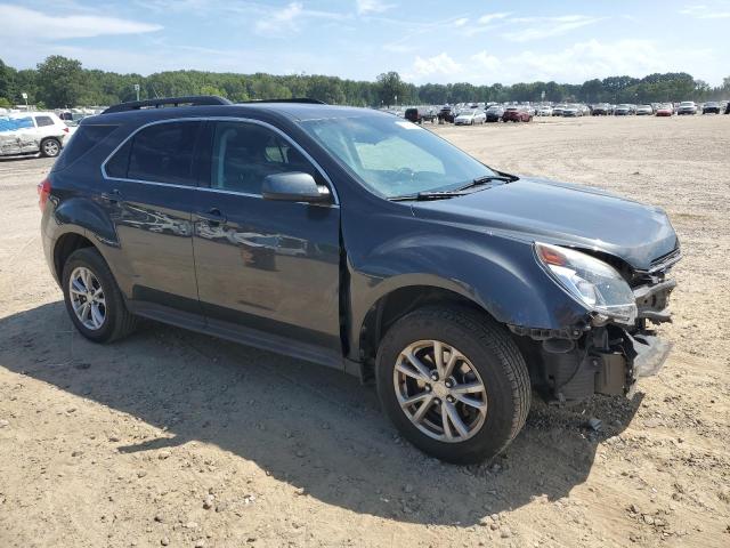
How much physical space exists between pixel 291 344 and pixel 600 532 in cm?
204

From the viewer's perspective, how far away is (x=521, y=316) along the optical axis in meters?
2.86

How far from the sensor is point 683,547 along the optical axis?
2670mm

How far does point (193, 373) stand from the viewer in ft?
14.9

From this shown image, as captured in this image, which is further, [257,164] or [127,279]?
[127,279]

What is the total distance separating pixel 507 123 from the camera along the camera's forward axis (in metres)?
56.4

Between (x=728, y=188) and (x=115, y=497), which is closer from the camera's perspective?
(x=115, y=497)

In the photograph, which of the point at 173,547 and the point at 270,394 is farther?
the point at 270,394

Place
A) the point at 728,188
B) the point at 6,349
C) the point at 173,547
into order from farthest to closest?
the point at 728,188 → the point at 6,349 → the point at 173,547

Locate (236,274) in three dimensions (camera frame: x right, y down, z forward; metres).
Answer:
(-0.85, 0.00, 3.98)

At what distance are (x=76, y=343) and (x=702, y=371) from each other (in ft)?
16.3

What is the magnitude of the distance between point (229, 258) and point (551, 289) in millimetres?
2115

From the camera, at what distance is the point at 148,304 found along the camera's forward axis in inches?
185

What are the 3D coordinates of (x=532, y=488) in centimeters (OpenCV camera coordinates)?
(86, 110, 310)

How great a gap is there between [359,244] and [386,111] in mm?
1845

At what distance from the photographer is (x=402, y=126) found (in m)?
4.61

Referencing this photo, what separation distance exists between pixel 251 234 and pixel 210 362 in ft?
4.54

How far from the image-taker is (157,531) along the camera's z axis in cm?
287

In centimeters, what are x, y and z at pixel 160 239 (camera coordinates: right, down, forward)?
(-149, -25, 439)

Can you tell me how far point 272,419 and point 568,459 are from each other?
180 cm

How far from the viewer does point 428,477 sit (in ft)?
10.5

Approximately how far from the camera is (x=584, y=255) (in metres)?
3.02

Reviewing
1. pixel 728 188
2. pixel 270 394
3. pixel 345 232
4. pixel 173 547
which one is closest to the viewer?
pixel 173 547
